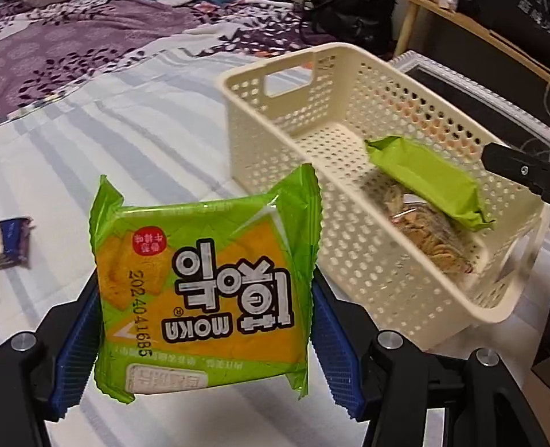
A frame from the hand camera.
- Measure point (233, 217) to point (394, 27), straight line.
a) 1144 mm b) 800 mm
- a)
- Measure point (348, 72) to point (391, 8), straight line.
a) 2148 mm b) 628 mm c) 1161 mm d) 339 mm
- b)
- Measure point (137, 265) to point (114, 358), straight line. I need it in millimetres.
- 29 mm
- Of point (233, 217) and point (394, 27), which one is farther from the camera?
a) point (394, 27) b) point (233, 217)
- a)
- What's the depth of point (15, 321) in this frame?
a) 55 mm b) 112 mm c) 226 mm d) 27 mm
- c)
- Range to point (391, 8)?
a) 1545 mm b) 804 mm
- b)
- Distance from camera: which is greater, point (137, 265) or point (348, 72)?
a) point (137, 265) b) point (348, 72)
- b)
